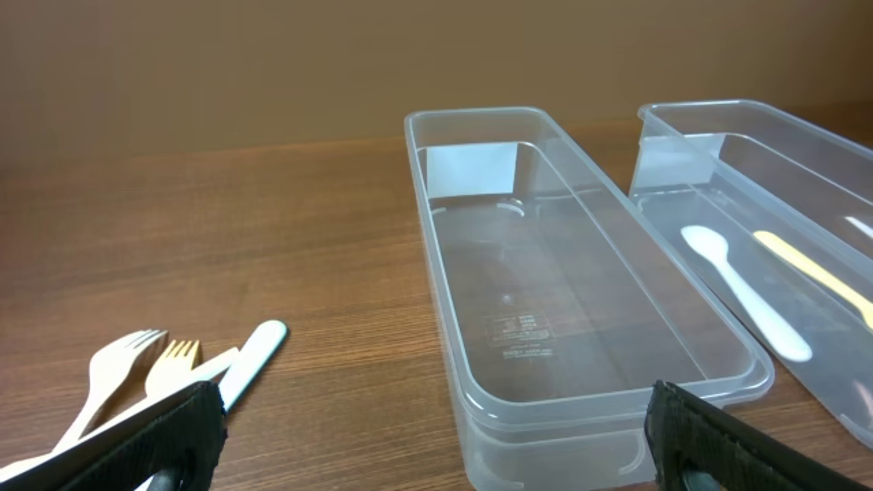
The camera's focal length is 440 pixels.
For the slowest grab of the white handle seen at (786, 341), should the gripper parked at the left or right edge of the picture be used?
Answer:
left
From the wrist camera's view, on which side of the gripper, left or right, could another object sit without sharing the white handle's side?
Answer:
left
